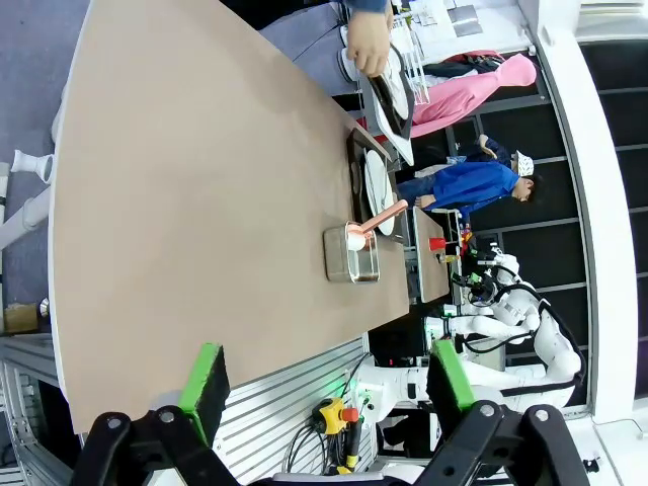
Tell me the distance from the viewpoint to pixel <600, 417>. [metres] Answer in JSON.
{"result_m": 3.384}

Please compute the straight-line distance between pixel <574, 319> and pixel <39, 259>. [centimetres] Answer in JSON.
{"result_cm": 518.9}

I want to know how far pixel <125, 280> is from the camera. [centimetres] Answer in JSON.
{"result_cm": 32.5}

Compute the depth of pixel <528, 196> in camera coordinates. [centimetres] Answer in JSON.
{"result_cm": 224.6}

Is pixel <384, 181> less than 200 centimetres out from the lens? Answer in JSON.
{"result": true}

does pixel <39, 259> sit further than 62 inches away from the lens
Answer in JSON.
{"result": false}

